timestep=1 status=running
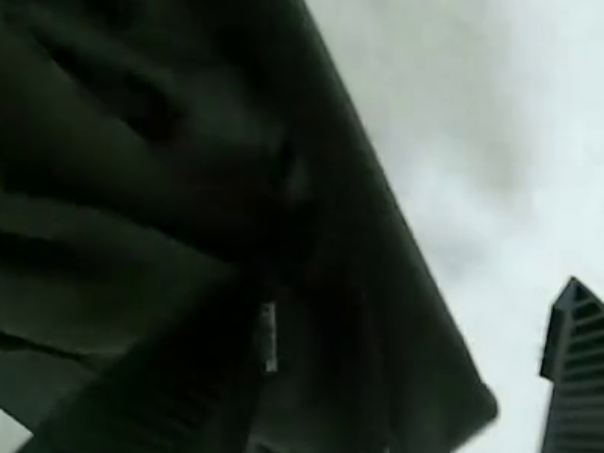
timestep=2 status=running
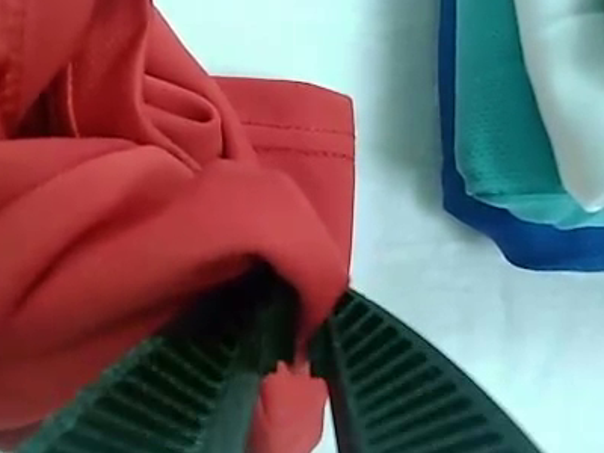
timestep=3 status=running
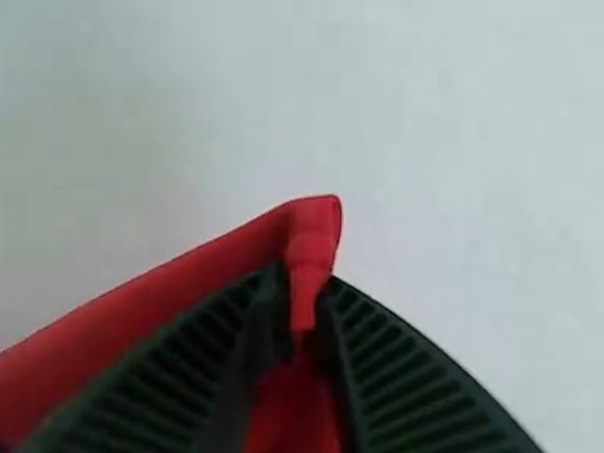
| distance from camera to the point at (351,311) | 117 mm |
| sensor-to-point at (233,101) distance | 227 mm |
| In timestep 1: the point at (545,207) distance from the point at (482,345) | 37 mm |
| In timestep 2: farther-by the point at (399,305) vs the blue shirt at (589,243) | 24 mm |
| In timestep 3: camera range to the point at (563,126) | 215 mm |
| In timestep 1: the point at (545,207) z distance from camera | 129 mm |
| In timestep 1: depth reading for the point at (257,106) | 123 mm |
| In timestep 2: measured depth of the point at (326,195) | 163 mm |
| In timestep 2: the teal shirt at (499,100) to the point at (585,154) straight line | 27 mm |
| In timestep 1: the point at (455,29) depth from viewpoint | 113 mm |
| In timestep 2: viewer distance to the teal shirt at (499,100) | 140 mm |
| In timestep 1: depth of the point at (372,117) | 123 mm |
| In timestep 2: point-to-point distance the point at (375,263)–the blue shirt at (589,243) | 52 mm |
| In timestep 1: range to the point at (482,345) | 150 mm |
